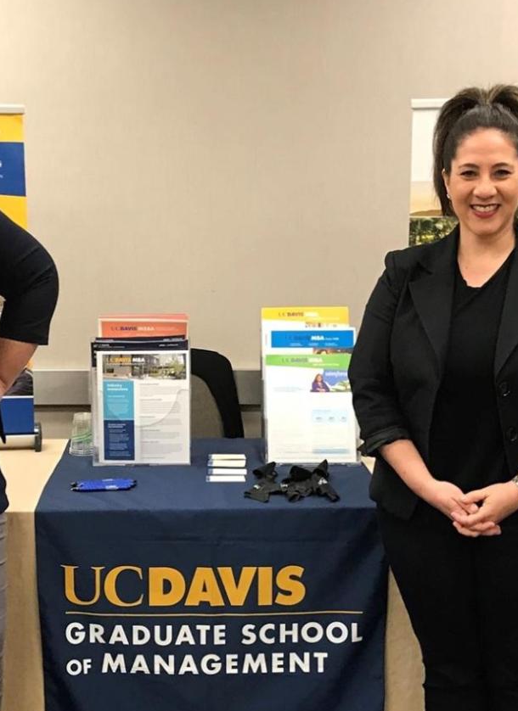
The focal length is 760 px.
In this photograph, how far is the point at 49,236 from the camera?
263cm

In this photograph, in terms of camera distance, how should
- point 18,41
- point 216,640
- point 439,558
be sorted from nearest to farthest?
point 439,558 → point 216,640 → point 18,41

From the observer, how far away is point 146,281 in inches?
105

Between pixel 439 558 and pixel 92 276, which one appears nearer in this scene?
pixel 439 558

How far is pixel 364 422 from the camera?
142 cm

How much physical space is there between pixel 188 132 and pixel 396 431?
1.58 m

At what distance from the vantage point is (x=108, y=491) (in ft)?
5.68

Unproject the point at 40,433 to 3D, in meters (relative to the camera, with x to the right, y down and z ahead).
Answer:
(-0.60, 0.21, 2.09)

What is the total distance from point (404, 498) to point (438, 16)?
72.9 inches

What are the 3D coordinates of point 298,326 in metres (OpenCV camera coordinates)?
(0.10, -0.08, 2.00)

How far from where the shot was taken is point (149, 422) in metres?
1.88

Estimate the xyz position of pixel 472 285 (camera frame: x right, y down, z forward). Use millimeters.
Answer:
(379, -124, 1352)

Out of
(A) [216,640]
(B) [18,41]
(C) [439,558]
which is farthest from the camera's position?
(B) [18,41]

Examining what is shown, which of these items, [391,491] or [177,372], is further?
[177,372]

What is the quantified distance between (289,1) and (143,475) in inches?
65.4

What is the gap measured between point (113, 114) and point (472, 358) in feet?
5.69

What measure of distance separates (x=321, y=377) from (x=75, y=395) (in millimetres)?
1121

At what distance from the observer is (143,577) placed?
5.41ft

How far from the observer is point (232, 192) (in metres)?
2.61

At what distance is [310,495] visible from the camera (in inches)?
67.8

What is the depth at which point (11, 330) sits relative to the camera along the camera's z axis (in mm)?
1444

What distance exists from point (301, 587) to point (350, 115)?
1628 mm

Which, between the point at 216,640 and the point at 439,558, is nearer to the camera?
the point at 439,558
